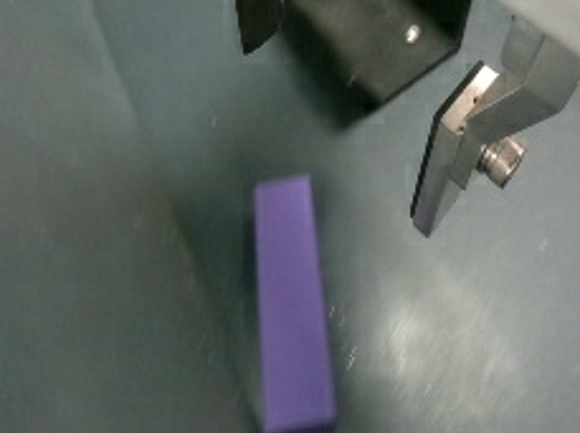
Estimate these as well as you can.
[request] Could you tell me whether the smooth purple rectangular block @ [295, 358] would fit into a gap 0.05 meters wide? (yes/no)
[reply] Yes.
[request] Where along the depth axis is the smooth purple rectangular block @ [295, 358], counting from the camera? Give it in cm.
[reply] Maybe 18.5 centimeters.
